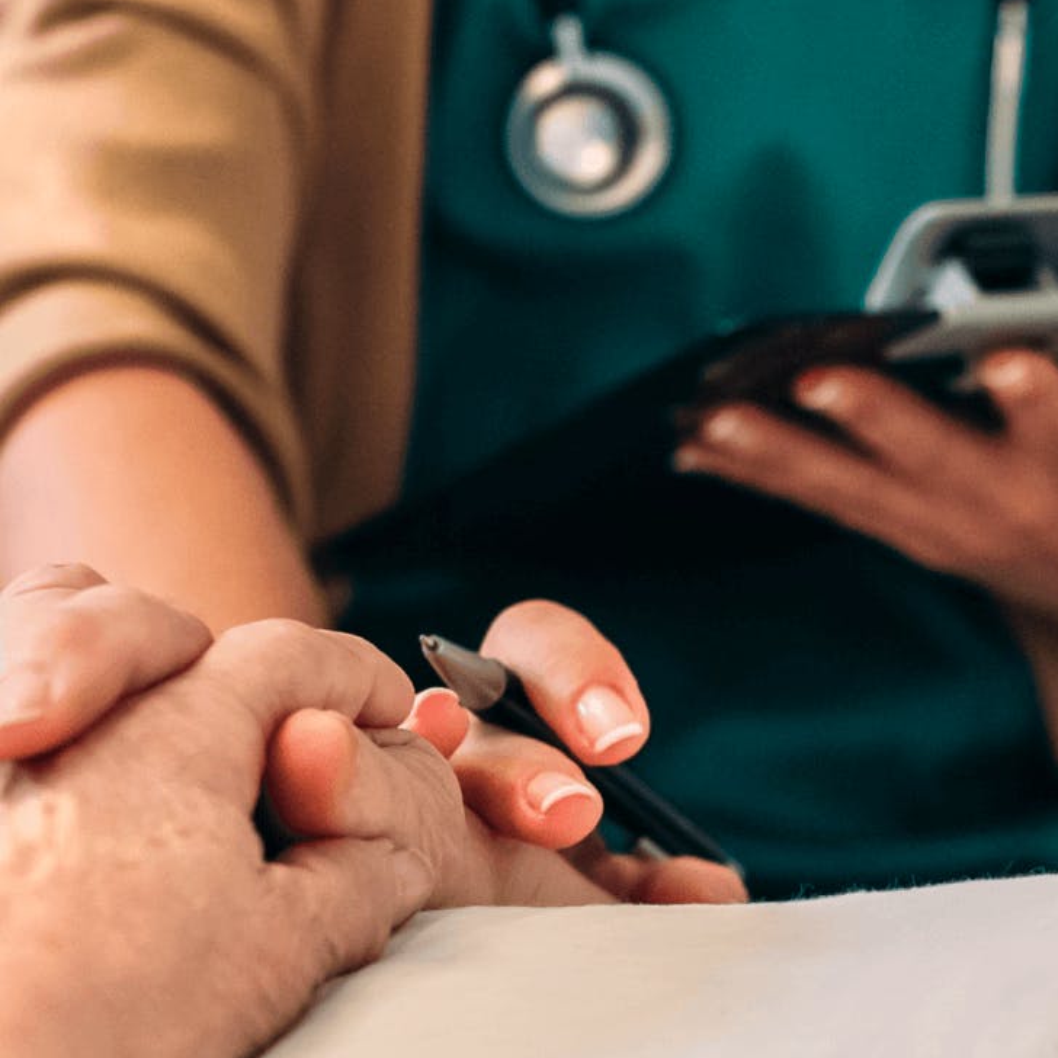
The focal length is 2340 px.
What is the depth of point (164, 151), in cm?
69.1
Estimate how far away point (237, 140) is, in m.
0.71
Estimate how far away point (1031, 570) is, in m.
0.75
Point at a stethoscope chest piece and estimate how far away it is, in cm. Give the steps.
Location: (587, 130)
Edges: (563, 15), (606, 215)
Span in the image = sqrt((606 - 563)**2 + (215 - 15)**2) = 205 px
Physical span ~ 6.5 cm
Distance from the camera = focal length * physical span / span in the image = 2340 * 6.5 / 205 = 74.2 cm
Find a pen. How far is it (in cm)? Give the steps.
Location: (525, 720)
Edges: (420, 637), (743, 877)
Span in the image = sqrt((743 - 420)**2 + (877 - 637)**2) = 402 px
Physical span ~ 9.3 cm
Distance from the camera = focal length * physical span / span in the image = 2340 * 9.3 / 402 = 54.1 cm
